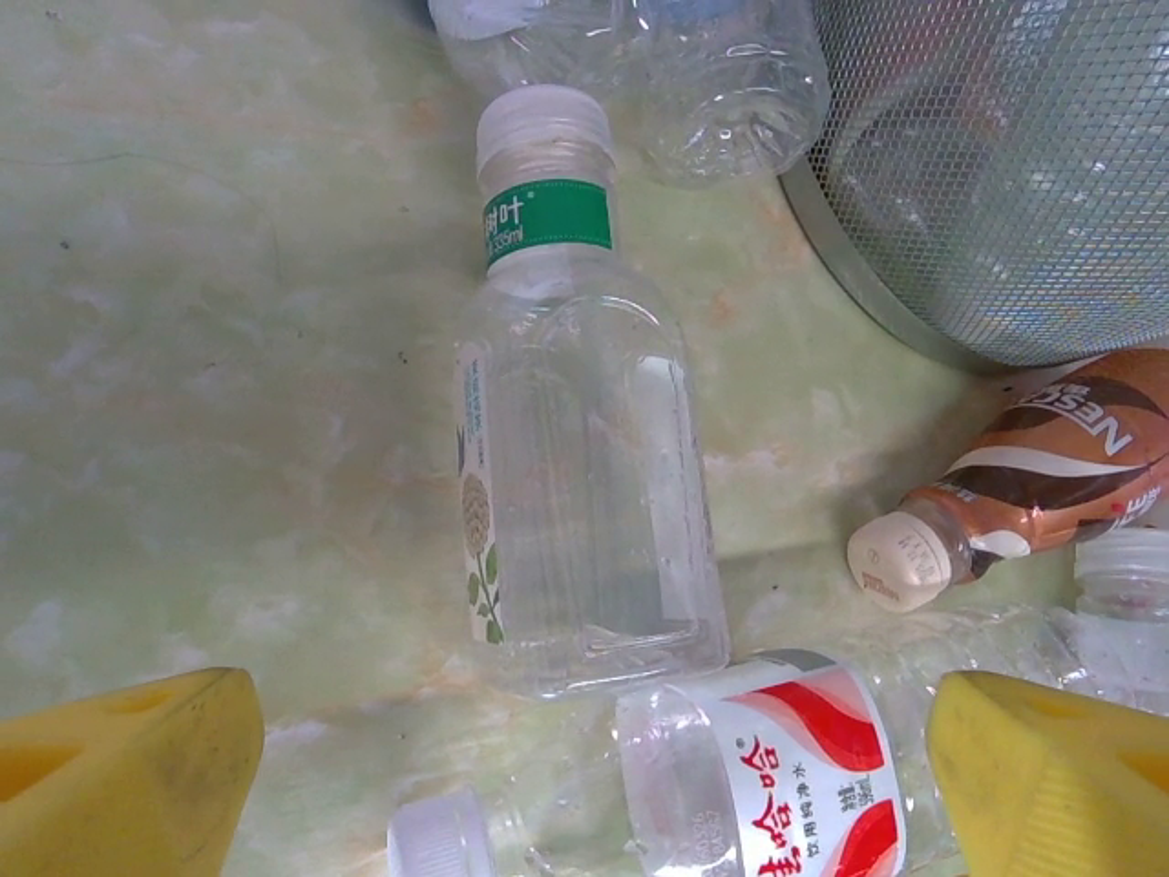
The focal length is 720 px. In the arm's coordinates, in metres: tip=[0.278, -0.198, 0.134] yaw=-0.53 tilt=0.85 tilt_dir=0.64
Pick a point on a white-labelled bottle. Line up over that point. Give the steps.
White-labelled bottle: pixel (716, 775)
Spot straight below the gripper: (423, 639)
Gap right in the picture ≈ 0.060 m
Gap up in the picture ≈ -0.029 m
Picture right, in the arm's axes = (cos(yaw), sin(yaw)) = (cos(-0.53), sin(-0.53)) = (0.863, -0.506)
Picture up, in the arm's axes = (-sin(yaw), cos(yaw)) = (0.506, 0.863)
Move = gap right × picture right + gap up × picture up = 0.060 × (0.863, -0.506) + (-0.029) × (0.506, 0.863) = (0.037, -0.055) m
New position = tip + move = (0.278, -0.198) + (0.037, -0.055) = (0.315, -0.253) m
Distance to move = √(0.037² + (-0.055)²) = 0.066 m
Lined up already (within 0.02 m)? 0.066 ≥ 0.02, so no
